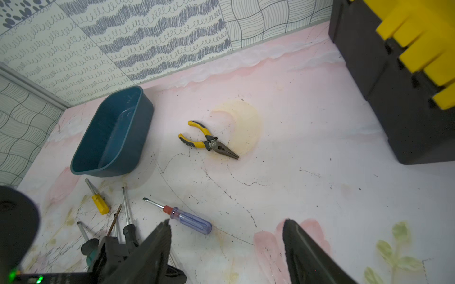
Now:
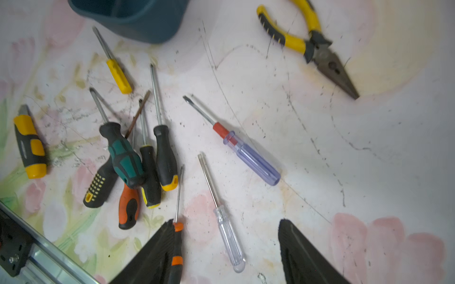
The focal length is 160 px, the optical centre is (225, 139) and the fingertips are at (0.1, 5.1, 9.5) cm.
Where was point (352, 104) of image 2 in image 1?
[237, 161]
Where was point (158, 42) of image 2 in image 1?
[127, 171]
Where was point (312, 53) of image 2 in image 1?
[209, 145]
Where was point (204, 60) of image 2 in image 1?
[156, 171]
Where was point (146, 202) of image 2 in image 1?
out of view
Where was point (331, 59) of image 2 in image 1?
[218, 145]
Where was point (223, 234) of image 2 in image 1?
out of view
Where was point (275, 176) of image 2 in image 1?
[206, 225]
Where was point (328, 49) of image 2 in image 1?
[216, 141]
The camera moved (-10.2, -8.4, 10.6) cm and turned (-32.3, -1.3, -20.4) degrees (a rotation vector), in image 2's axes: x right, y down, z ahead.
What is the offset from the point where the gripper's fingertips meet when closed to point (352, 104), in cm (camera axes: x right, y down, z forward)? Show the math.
Same point in image 1: (237, 161)
Lens distortion: small
Corrected for the turn = (237, 161) rotated by (32.3, 1.3, 20.4) degrees = (250, 72)
Parallax in x = 250 − 352 = -102 px
Pixels from centre = 250 − 225 = 25 px
Depth = (focal length × move right − pixels from centre × move ahead) / parallax = (160 × (-10.2) − 25 × 10.6) / (-102) = (-1632 − 265) / (-102) = -1897 / (-102) = 18.6 cm
Right of the camera ≈ 14.9 cm
Down from the camera ≈ -3.8 cm
From the fingertips = (right, down, depth) − fingertips = (14.9, -3.8, 18.6) − (0.1, 5.1, 9.5) = (14.8, -8.9, 9.1) cm
Between the fingers? no
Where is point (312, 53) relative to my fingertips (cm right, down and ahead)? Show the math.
Same point in image 1: (209, 145)
Lens distortion: small
Corrected for the turn = (209, 145) rotated by (32.3, 1.3, 20.4) degrees = (227, 42)
Parallax in x = 227 − 312 = -85 px
Pixels from centre = 227 − 225 = 2 px
Depth = (focal length × move right − pixels from centre × move ahead) / parallax = (160 × (-10.2) − 2 × 10.6) / (-85) = (-1632 − 21.2) / (-85) = -1653.2 / (-85) = 19.4 cm
Right of the camera ≈ 10.7 cm
Down from the camera ≈ -9.8 cm
From the fingertips = (right, down, depth) − fingertips = (10.7, -9.8, 19.4) − (0.1, 5.1, 9.5) = (10.6, -14.9, 9.9) cm
Between the fingers? no
